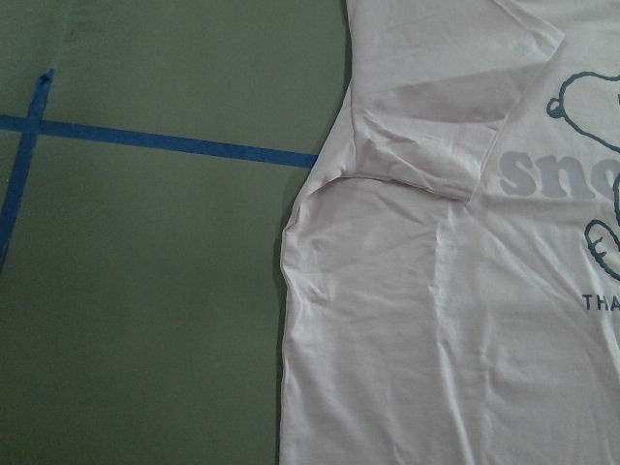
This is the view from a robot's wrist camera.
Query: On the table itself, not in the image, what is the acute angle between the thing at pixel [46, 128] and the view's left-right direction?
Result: About 6°
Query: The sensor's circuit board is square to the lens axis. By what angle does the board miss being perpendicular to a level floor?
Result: About 76°
